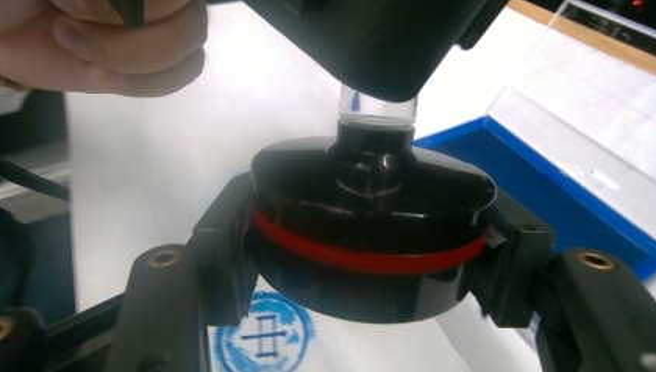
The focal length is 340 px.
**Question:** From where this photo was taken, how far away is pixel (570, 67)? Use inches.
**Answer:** 13.0

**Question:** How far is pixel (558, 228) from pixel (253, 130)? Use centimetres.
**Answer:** 20.3

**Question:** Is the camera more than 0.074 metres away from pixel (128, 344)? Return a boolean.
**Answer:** False

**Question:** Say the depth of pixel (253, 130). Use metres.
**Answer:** 0.252

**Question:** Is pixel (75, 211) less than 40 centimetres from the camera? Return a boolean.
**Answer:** True

